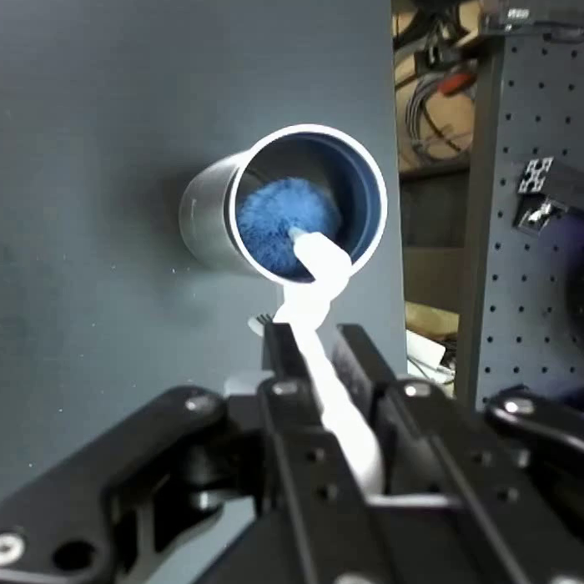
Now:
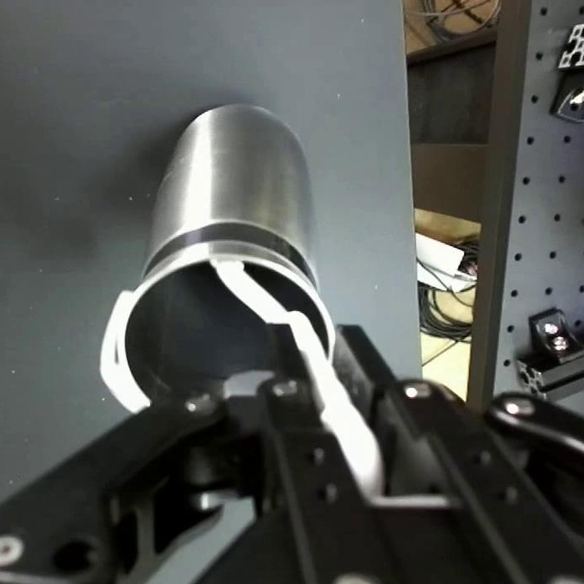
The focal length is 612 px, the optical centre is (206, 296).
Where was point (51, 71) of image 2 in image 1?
[120, 166]
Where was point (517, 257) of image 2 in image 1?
[489, 339]
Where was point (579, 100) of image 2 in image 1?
[535, 218]
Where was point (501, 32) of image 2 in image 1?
[474, 159]
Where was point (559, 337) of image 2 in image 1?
hidden
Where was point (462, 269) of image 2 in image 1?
[444, 363]
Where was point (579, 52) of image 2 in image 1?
[533, 181]
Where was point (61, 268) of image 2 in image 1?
[111, 324]
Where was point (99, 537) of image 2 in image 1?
on the gripper
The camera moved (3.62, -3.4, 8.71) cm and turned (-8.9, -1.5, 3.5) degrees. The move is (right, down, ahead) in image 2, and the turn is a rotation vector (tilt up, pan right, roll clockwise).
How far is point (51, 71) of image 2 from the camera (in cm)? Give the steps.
In image 1: (120, 166)
Lens distortion: small
With the camera's turn undone = (120, 166) rotated by (8.9, 1.5, -3.5) degrees = (122, 68)
Parallax in x = 122 − 51 = 71 px
Pixels from centre = 122 − 206 = -84 px
Depth = (focal length × move right − pixels from centre × move ahead) / parallax = (612 × 3.62 − (-84) × 8.71) / 71 = (2215.44 − (-731.64)) / 71 = 2947.08 / 71 = 41.5 cm
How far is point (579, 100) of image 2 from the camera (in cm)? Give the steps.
In image 1: (535, 218)
Lens distortion: small
With the camera's turn undone = (535, 218) rotated by (8.9, 1.5, -3.5) degrees = (560, 95)
Parallax in x = 560 − 579 = -19 px
Pixels from centre = 560 − 206 = 354 px
Depth = (focal length × move right − pixels from centre × move ahead) / parallax = (612 × 3.62 − 354 × 8.71) / (-19) = (2215.44 − 3083.34) / (-19) = -867.9 / (-19) = 45.7 cm
